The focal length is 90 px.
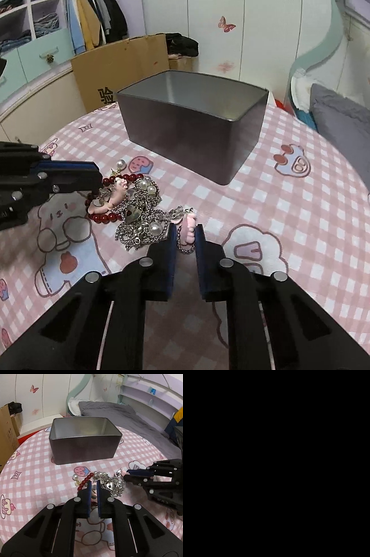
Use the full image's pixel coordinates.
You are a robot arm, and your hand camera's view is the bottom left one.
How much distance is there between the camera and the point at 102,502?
0.075 metres

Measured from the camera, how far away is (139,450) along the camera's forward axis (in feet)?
0.830

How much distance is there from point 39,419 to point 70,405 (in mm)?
494

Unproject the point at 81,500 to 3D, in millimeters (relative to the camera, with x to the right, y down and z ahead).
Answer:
(-10, 33, 77)

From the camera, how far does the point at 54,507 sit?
2.51 inches

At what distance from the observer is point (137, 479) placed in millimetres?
142

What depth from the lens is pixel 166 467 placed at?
0.408 feet

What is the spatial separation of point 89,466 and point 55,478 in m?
0.077

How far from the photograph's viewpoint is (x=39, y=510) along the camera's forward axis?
0.114m

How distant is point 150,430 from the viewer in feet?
2.814

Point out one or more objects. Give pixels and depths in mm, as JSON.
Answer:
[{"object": "heart pendant", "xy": [109, 485], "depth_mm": 155}, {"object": "open grey metal tin", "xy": [85, 448], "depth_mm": 163}, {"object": "pink checked tablecloth", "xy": [30, 486], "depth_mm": 136}]

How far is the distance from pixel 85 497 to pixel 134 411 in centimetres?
182.5

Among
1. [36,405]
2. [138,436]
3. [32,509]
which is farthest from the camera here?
[36,405]

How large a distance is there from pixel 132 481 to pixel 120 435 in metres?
0.093

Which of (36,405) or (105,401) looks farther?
(105,401)

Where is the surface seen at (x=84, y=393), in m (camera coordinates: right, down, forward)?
(-0.125, -1.141, 1.035)

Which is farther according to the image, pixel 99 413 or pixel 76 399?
pixel 76 399

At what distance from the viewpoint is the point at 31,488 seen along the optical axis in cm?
13.4
